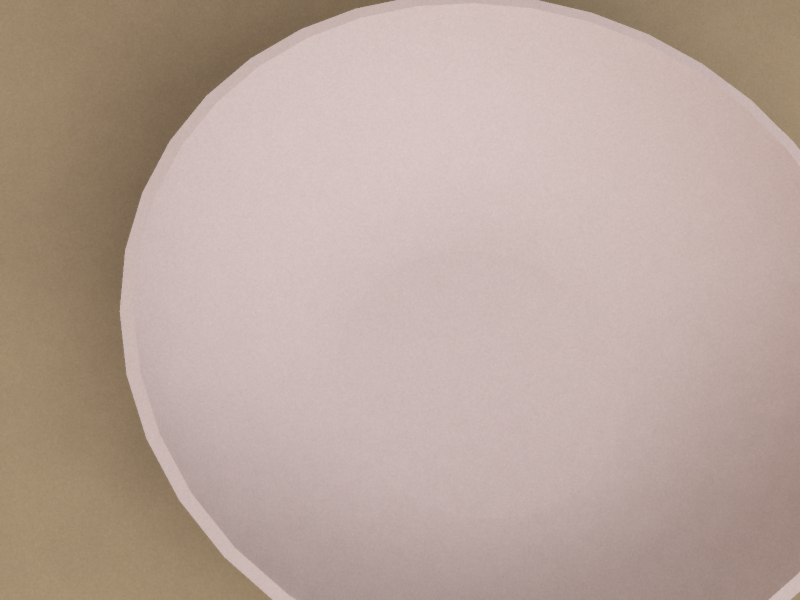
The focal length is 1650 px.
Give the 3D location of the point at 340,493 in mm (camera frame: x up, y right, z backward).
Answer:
(-46, -14, -394)

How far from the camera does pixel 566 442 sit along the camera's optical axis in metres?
0.409

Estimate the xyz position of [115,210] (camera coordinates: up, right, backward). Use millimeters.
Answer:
(23, -74, -426)

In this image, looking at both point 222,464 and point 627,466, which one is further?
point 627,466

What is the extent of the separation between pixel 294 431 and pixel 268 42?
119 millimetres

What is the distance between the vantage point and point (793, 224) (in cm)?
41.2

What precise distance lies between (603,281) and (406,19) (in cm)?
8.5

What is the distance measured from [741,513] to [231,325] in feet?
0.426

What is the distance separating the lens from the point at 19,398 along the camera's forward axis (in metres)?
0.399

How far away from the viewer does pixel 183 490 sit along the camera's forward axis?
34.7 centimetres

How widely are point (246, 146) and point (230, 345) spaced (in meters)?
0.050

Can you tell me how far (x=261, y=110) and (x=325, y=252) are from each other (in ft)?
0.134

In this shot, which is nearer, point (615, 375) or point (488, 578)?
point (488, 578)

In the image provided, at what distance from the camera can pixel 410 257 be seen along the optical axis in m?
0.427

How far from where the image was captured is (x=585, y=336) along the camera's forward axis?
42.4cm

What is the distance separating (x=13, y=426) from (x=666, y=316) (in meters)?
0.167

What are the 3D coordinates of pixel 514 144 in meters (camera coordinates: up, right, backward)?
(0.041, 0.030, -0.435)

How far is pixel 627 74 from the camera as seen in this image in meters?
0.425

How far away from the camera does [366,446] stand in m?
0.401

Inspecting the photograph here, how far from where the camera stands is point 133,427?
0.399 meters
